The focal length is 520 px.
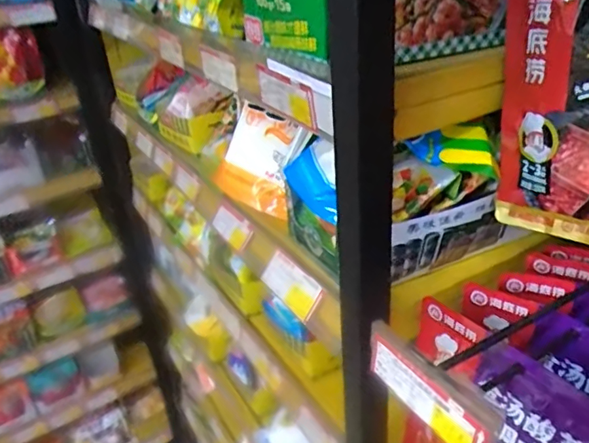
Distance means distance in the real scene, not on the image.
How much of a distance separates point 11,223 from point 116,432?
828 millimetres

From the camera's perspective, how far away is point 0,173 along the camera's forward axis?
137.0cm

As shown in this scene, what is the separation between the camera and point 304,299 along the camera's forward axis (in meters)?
0.511

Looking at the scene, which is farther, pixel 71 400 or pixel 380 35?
pixel 71 400

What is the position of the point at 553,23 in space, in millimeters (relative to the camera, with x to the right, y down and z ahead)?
(176, -134, 356)

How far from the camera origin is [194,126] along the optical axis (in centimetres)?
79.9

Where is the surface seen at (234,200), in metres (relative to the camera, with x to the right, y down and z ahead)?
(-0.073, -0.025, 0.638)

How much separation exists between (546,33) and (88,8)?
104.4cm

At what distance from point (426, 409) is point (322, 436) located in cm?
31.7

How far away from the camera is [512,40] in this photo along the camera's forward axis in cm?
38.8

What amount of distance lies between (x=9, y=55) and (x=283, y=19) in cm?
110.1

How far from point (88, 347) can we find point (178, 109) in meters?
0.957

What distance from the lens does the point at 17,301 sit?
131.9cm

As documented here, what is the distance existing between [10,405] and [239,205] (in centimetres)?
117.6

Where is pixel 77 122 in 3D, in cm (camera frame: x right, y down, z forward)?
(-62.6, -28.6, 151.2)

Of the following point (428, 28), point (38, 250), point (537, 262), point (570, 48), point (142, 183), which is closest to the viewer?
point (570, 48)

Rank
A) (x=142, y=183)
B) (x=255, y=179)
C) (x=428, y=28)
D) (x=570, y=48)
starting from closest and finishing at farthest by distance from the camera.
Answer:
(x=570, y=48) < (x=428, y=28) < (x=255, y=179) < (x=142, y=183)

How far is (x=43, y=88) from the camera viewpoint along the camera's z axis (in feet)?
4.115

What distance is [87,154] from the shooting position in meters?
1.396

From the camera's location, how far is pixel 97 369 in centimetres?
153.8

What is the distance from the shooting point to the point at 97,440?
5.622 feet

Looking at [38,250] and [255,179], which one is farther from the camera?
[38,250]

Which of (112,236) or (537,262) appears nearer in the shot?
(537,262)
